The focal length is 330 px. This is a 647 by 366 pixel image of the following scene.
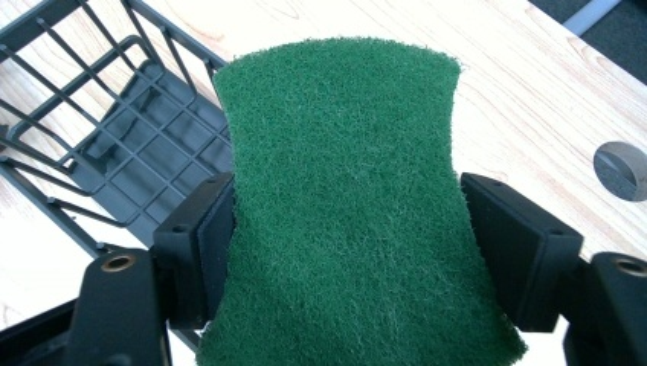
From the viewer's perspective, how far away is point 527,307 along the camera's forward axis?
0.066 metres

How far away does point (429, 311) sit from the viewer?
0.070 meters

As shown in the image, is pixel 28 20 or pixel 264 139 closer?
pixel 264 139

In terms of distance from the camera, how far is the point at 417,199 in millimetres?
76

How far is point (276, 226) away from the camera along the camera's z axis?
7.6 cm

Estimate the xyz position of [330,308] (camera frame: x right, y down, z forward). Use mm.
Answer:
(2, 26, 69)

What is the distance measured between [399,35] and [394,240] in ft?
0.838

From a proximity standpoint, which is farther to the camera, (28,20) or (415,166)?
(28,20)

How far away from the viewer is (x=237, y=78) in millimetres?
87

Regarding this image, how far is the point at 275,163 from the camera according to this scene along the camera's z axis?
79 millimetres

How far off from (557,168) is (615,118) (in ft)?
0.248

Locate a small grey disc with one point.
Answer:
(621, 170)

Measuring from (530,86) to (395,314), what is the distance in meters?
0.280

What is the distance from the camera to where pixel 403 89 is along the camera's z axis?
82mm

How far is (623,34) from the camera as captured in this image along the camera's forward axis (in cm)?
113.5

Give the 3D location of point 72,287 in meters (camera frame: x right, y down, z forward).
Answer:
(-0.156, 0.065, 0.205)

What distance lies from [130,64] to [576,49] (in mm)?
353

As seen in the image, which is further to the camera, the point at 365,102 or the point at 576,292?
the point at 365,102
